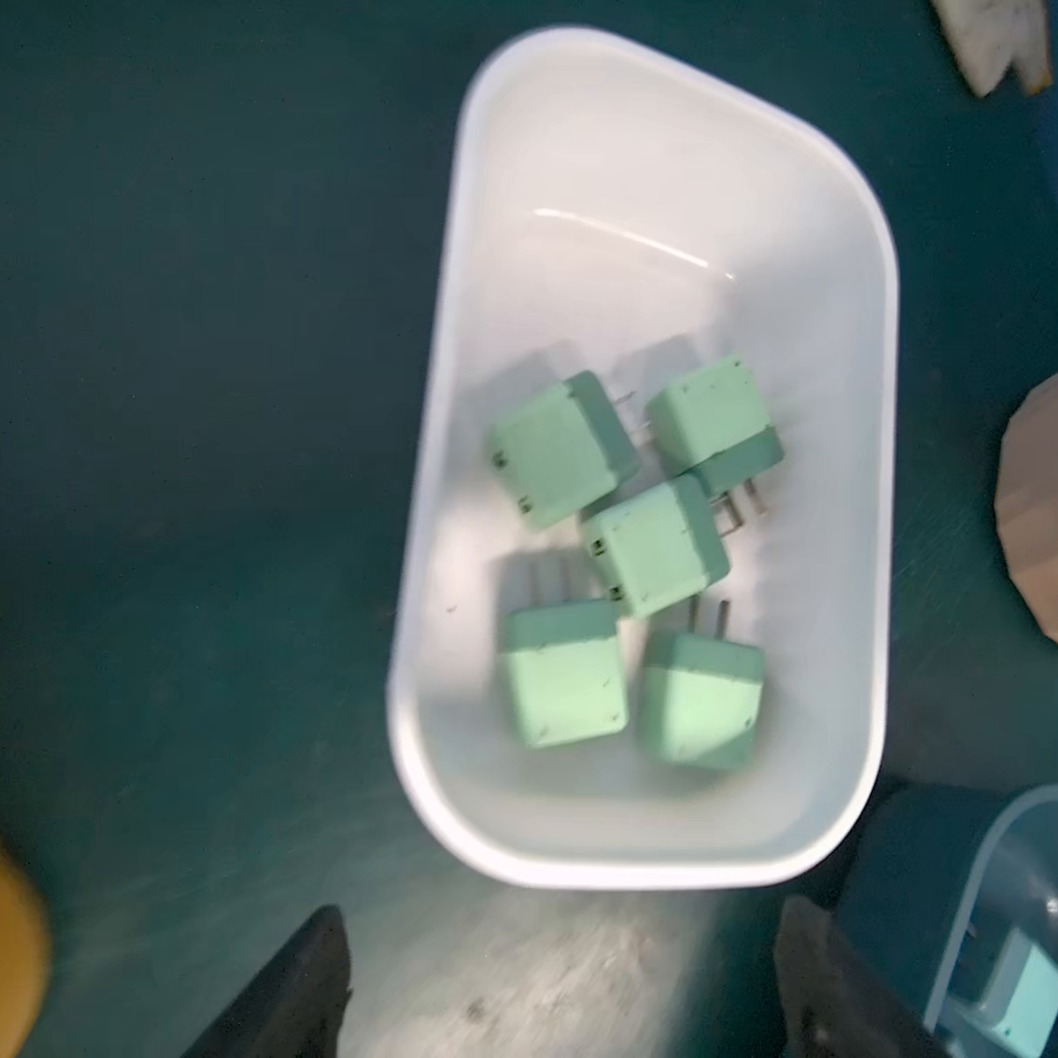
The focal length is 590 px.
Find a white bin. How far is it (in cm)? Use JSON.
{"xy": [644, 137], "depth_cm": 21.4}
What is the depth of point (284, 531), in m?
0.203
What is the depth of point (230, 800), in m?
0.192
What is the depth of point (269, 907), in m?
0.194
